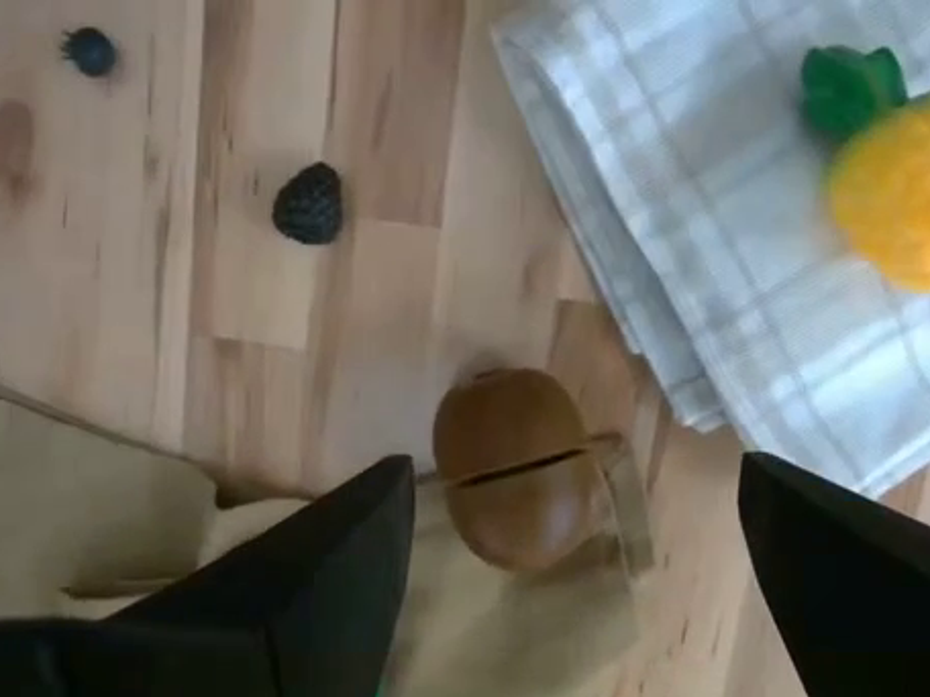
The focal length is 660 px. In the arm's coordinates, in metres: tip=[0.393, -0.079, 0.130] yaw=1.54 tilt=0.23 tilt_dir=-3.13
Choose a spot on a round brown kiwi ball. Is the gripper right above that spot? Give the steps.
Round brown kiwi ball: at (514, 496)
Where the gripper would land: (559, 378)
Offset right in the image: about -0.015 m
Offset up in the image: about -0.032 m
Image right, in the arm's axes = (cos(yaw), sin(yaw)) = (cos(1.54), sin(1.54)) = (0.031, 1.000)
Image up, in the arm's axes = (-sin(yaw), cos(yaw)) = (-1.000, 0.031)
Move = offset right * image right + offset up * image up = -0.015 * (0.031, 1.000) + (-0.032) * (-1.000, 0.031) = (0.032, -0.016) m
Target = tip + move = (0.393, -0.079) + (0.032, -0.016) = (0.425, -0.095) m
Distance to move = sqrt(0.032^2 + (-0.016)^2) = 0.036 m
Lined up (within 0.02 m)? 0.036 >= 0.02, so no
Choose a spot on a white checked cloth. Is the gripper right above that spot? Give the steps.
White checked cloth: at (776, 267)
Where the gripper would land: (559, 378)
Offset right in the image: about 0.070 m
Offset up in the image: about 0.037 m
Image right, in the arm's axes = (cos(yaw), sin(yaw)) = (cos(1.54), sin(1.54)) = (0.031, 1.000)
Image up, in the arm's axes = (-sin(yaw), cos(yaw)) = (-1.000, 0.031)
Move = offset right * image right + offset up * image up = 0.070 * (0.031, 1.000) + 0.037 * (-1.000, 0.031) = (-0.035, 0.071) m
Target = tip + move = (0.393, -0.079) + (-0.035, 0.071) = (0.358, -0.008) m
Distance to move = sqrt((-0.035)^2 + 0.071^2) = 0.079 m
Lined up (within 0.02 m)? 0.079 >= 0.02, so no
